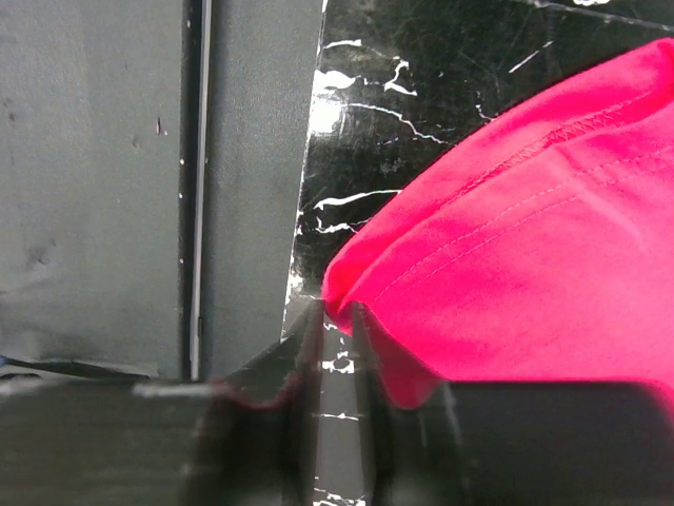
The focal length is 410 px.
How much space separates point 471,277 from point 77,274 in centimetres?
15.4

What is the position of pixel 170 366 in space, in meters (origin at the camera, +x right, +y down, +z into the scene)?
(-0.076, 0.048, 0.182)

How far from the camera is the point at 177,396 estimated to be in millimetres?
34

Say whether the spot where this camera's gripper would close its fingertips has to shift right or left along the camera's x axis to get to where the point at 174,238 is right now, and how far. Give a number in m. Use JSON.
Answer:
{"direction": "left", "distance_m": 0.063}

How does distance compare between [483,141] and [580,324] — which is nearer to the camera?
[483,141]

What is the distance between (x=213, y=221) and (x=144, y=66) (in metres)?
0.057

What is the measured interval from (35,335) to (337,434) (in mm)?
141

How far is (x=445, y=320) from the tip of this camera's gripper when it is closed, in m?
0.042

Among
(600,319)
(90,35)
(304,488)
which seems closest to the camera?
(304,488)

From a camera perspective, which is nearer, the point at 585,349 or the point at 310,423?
the point at 310,423

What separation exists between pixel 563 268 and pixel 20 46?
0.201 metres

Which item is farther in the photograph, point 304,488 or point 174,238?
point 174,238

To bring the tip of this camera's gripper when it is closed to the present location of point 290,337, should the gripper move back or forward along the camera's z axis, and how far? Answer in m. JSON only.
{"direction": "back", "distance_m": 0.041}

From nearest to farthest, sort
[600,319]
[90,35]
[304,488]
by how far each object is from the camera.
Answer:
[304,488] < [90,35] < [600,319]

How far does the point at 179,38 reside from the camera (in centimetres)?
13.3

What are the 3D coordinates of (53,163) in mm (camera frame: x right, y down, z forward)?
(-105, -34, 149)

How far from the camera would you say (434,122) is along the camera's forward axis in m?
0.141

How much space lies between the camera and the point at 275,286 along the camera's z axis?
0.166 meters

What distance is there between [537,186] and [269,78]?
97mm

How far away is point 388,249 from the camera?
14.6cm

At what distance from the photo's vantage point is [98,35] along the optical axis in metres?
0.133

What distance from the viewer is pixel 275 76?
0.449 feet

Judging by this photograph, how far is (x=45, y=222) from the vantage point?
157 millimetres

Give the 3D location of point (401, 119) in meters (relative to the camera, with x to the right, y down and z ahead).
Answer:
(0.021, -0.047, 0.141)

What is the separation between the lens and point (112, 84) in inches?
5.45

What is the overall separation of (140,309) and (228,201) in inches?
2.42

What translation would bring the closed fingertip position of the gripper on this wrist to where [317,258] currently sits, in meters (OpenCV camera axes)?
(-0.007, -0.019, 0.012)
